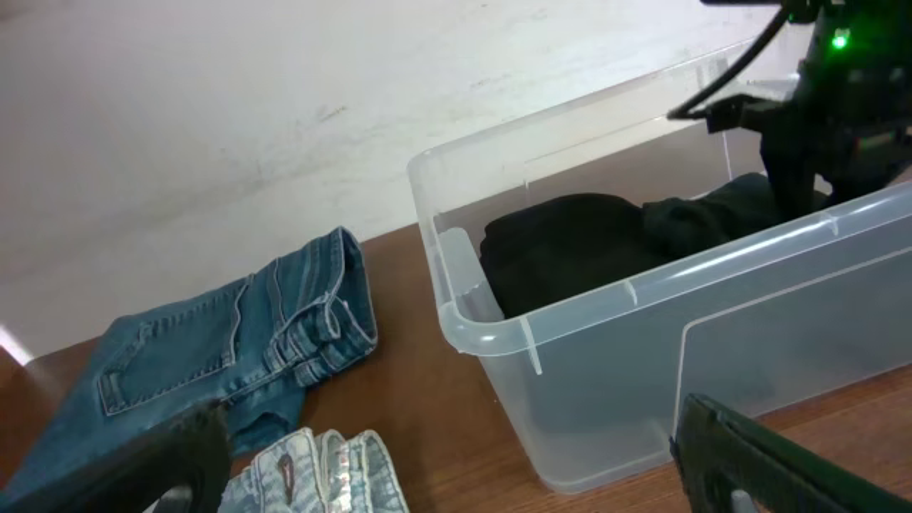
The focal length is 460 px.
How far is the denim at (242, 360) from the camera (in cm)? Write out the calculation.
True size ≈ 30.8 cm
Opposite edges: (33, 448), (371, 307)
Apparent size = √((371 - 33)² + (448 - 307)²) = 366 px
Distance = focal length · true size / apparent size = 460 · 30.8 / 366 = 38.7 cm
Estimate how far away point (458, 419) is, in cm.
32.4
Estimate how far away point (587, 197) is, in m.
0.41
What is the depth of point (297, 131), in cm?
56.6
